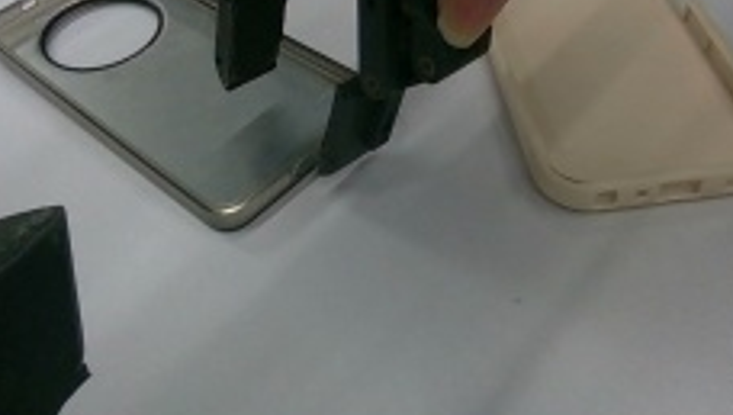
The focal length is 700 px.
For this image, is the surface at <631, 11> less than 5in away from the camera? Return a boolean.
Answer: false
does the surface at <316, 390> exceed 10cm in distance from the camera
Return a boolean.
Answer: true
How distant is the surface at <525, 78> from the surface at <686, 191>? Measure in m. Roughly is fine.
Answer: 0.07m
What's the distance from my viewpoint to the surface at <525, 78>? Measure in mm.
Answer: 265mm
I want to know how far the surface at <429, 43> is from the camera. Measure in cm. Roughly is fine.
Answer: 18cm
